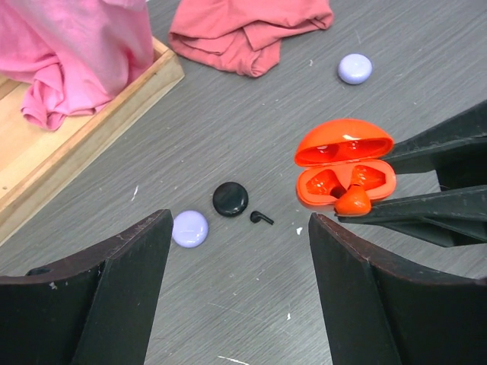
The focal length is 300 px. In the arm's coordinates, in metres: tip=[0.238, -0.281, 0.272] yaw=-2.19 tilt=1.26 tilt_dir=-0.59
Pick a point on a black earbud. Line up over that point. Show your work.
Black earbud: at (256, 216)
Where the gripper would land: (257, 269)
Gap right in the image: about -0.001 m
Gap up in the image: about 0.067 m
Image right, in the arm's axes = (cos(yaw), sin(yaw)) = (cos(-2.19), sin(-2.19)) = (-0.580, -0.814)
Image up, in the arm's axes = (-sin(yaw), cos(yaw)) = (0.814, -0.580)
Move = gap right * image right + gap up * image up = -0.001 * (-0.580, -0.814) + 0.067 * (0.814, -0.580) = (0.055, -0.038) m
Target = tip + move = (0.238, -0.281) + (0.055, -0.038) = (0.293, -0.319) m
Distance to move = sqrt(0.055^2 + (-0.038)^2) = 0.067 m
Lined up already (within 0.02 m)? 0.067 >= 0.02, so no
